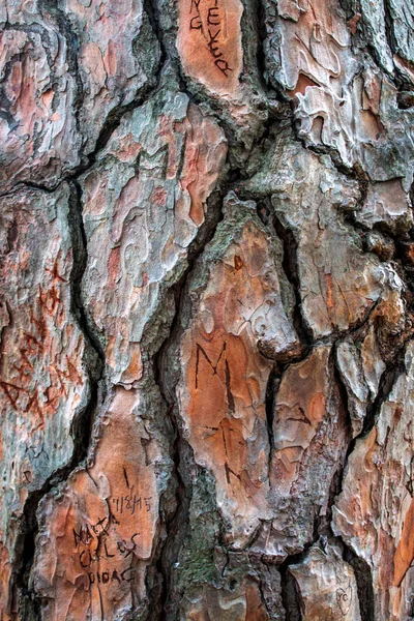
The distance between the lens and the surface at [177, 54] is 702 mm.
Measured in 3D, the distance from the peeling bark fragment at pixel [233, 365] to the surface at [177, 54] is 239 mm.
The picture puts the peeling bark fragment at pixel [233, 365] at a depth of 688 mm.
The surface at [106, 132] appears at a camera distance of 711 mm.
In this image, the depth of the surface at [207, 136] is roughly 693 mm.
